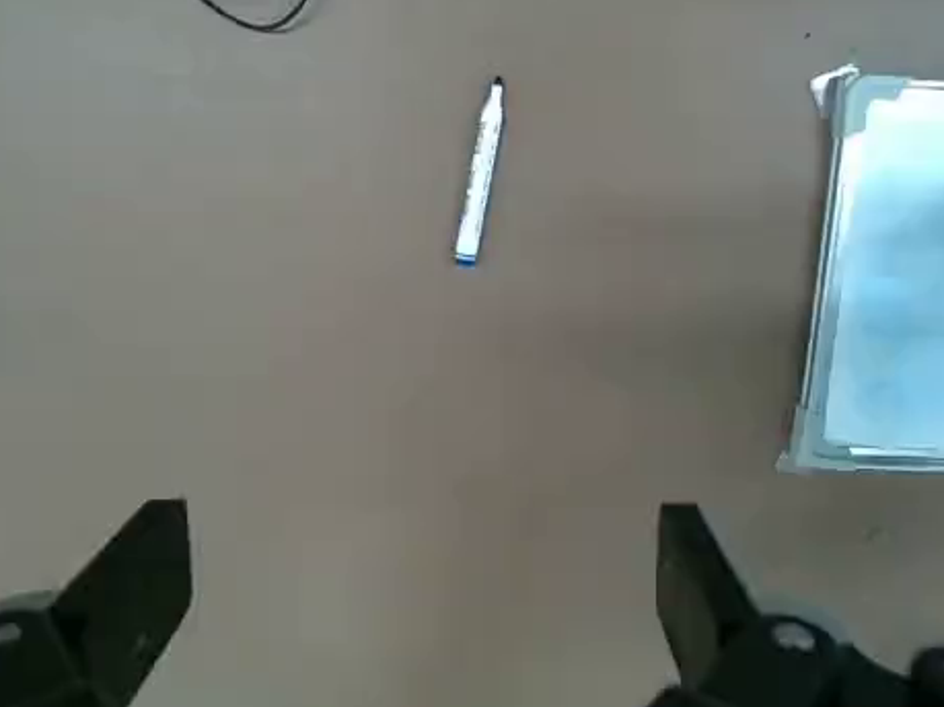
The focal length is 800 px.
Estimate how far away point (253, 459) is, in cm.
61.0
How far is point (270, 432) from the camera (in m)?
0.607
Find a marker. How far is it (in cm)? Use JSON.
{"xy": [480, 167], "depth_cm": 57.3}
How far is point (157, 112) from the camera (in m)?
0.571
